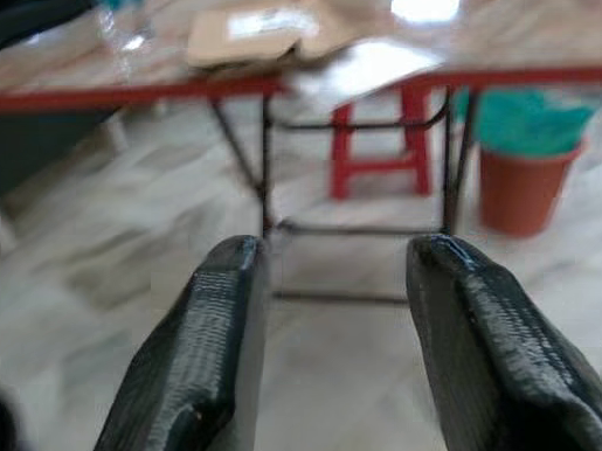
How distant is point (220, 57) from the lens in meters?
0.418

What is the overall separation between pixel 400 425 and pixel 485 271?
924 millimetres

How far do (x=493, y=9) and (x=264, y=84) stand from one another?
0.284 m

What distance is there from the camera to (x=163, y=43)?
0.556 meters

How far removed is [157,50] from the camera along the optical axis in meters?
0.533

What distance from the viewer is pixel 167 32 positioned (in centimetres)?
60.6

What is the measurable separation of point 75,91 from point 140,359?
1.542 feet

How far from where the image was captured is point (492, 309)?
65 mm

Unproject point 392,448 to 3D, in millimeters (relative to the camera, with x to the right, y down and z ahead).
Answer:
(166, 407, 873)

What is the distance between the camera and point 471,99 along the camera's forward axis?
0.731 m

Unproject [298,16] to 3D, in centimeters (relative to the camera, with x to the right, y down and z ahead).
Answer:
(-0.3, -23.3, 52.9)

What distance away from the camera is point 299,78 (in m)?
0.392

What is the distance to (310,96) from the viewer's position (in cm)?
37.2

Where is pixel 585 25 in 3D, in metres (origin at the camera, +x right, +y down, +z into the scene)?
(0.262, -0.185, 0.433)

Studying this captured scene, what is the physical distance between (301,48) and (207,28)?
0.481 ft

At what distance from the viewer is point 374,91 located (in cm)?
37.5

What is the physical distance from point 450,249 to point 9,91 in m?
0.528
